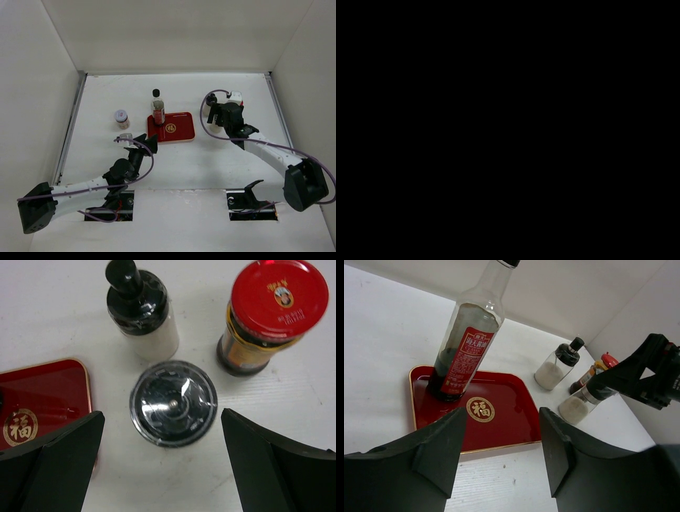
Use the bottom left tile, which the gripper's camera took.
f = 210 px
How far would my fingertips travel in a straight line to get to the pump bottle located at 139,308?
4 inches.
How far would my fingertips travel in a straight line to get to the red-lidded jar located at 272,308?
4 inches.
Would the hand remain short of the black-capped shaker located at 172,396 following a 0.8 inches forward move along its axis? True or false?
False.
